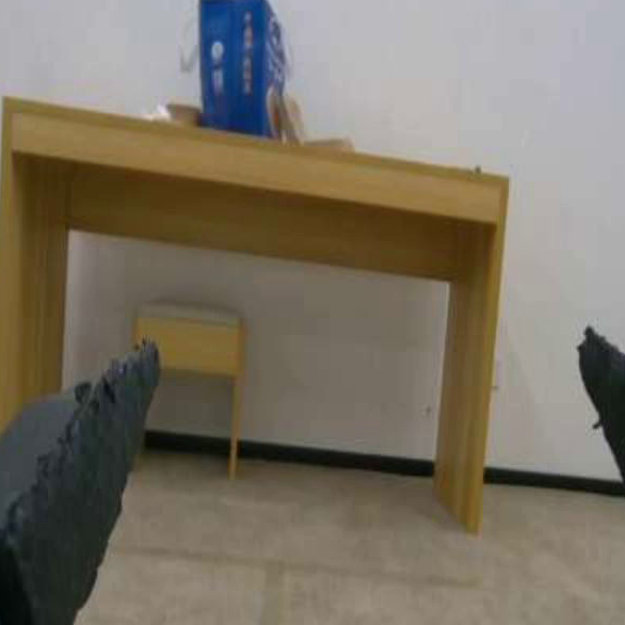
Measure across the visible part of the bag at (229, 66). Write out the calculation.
Actual size ≈ 25.6 cm
Opposite edges: (199, 67), (285, 65)
Apparent size = sqrt((285 - 199)^2 + (67 - 65)^2) = 86 px
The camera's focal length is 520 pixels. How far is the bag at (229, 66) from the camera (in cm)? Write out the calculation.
Distance from the camera = focal length * actual size / apparent size = 520 * 25.6 / 86 = 154.8 cm
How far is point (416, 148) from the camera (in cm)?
191.4
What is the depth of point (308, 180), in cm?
147.8
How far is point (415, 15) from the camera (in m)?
1.888
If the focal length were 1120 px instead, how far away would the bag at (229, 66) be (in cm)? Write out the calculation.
Distance from the camera = focal length * actual size / apparent size = 1120 * 25.6 / 86 = 333.4 cm
